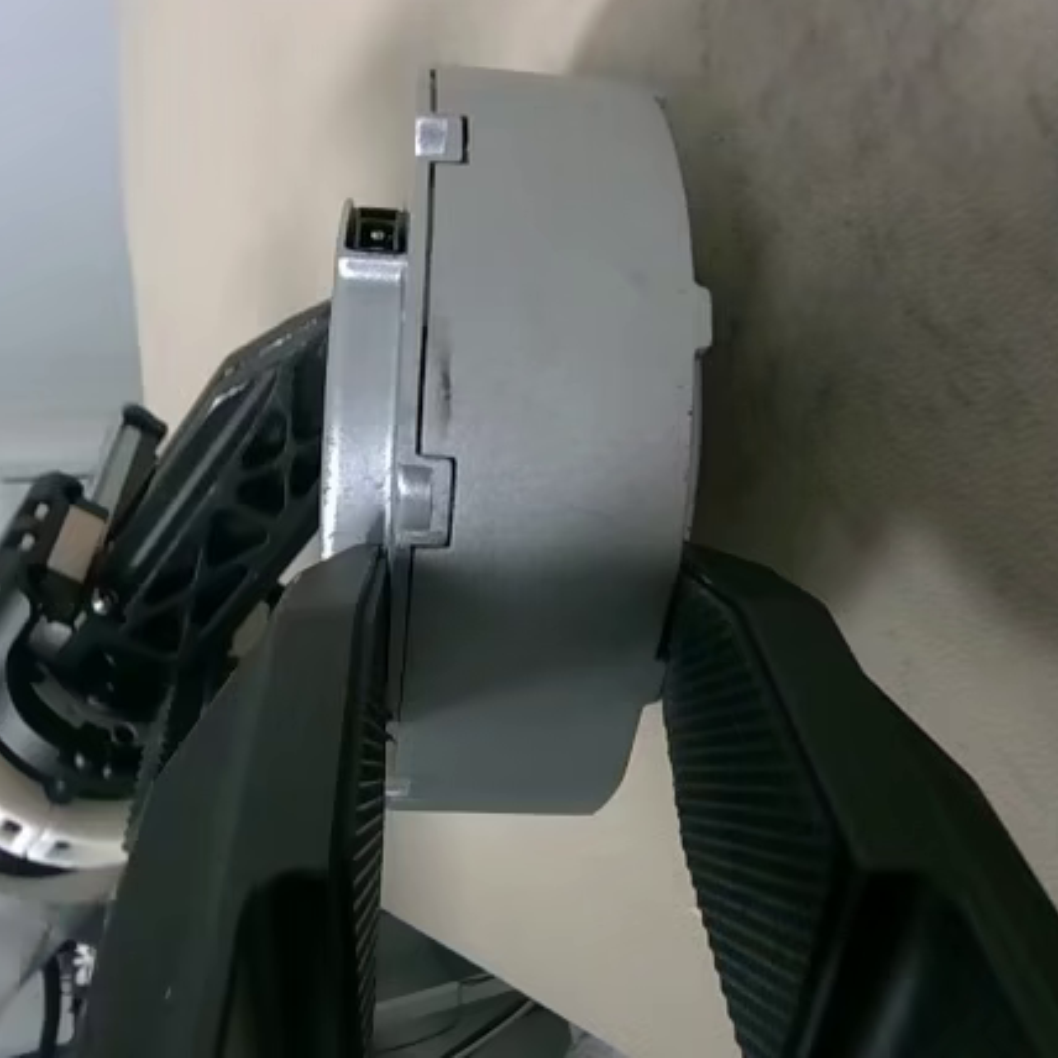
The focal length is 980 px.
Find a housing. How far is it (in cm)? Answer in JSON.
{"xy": [552, 418], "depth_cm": 8.4}
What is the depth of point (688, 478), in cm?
8.5
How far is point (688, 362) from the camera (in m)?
0.085
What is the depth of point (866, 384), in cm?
10.2
